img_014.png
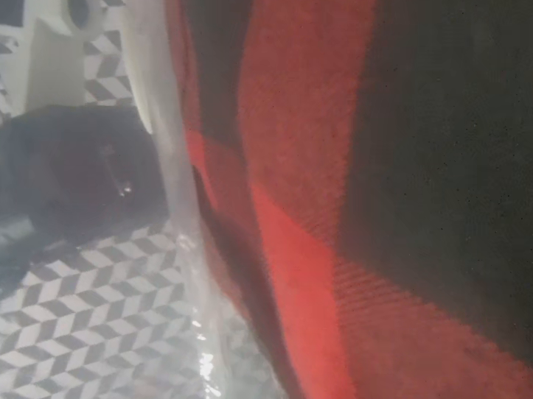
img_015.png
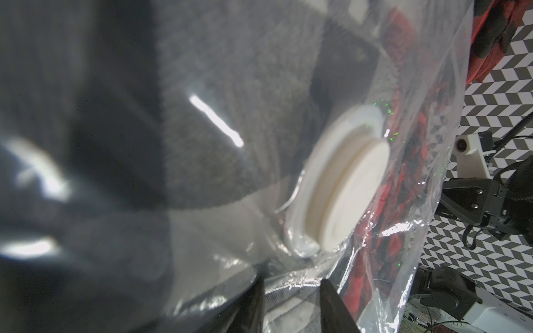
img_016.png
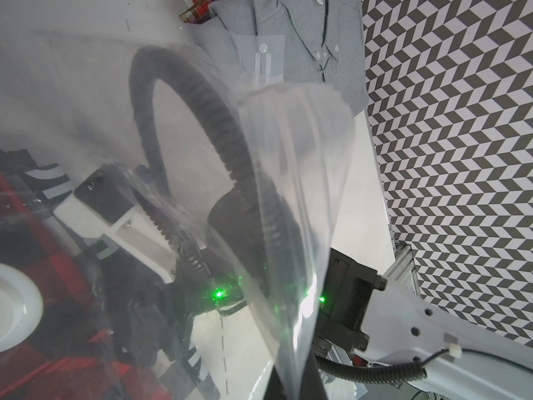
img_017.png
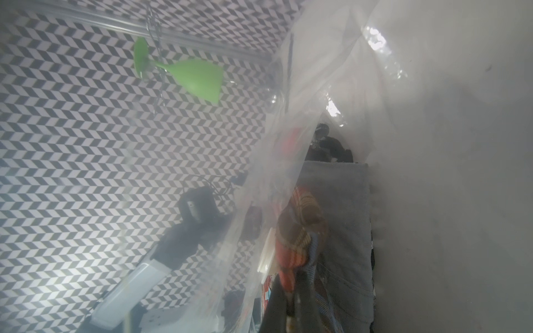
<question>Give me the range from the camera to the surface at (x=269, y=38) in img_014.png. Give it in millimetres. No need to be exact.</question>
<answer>88 mm.</answer>
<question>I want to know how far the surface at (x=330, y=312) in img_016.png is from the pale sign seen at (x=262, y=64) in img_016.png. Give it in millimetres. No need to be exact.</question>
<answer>283 mm.</answer>
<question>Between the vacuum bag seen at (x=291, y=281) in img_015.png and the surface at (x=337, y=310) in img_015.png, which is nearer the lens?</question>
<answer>The surface at (x=337, y=310) in img_015.png.</answer>
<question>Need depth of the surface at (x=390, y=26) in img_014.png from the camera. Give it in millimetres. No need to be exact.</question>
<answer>63 mm.</answer>
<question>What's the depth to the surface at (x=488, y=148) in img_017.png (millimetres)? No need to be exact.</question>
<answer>112 mm.</answer>
